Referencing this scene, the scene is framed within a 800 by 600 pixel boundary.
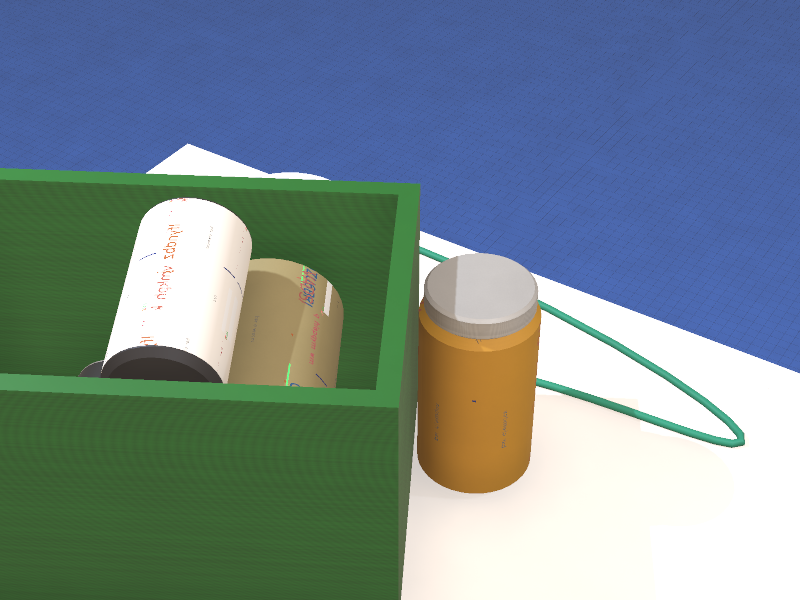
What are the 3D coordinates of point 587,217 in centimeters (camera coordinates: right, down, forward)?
(31.6, -13.9, 246.2)

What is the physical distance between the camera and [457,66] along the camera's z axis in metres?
2.863

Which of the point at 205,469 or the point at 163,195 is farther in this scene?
the point at 163,195

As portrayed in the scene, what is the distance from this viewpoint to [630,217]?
246.3 centimetres

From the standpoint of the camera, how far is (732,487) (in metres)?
0.921

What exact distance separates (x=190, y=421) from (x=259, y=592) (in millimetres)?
133

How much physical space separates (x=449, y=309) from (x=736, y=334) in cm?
146.9

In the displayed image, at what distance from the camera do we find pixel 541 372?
3.303 ft

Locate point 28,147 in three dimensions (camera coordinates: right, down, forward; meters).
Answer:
(-0.668, -0.274, 2.632)

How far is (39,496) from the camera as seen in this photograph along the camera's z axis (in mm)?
786

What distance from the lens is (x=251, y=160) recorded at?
2.599 m

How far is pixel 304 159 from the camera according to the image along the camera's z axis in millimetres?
2602

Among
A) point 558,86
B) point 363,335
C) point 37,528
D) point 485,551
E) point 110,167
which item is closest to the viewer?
point 37,528

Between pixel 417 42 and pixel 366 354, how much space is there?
6.757ft

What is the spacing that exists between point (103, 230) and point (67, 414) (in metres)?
0.191

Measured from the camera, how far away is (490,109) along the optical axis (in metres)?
2.736

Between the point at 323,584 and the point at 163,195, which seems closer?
the point at 323,584
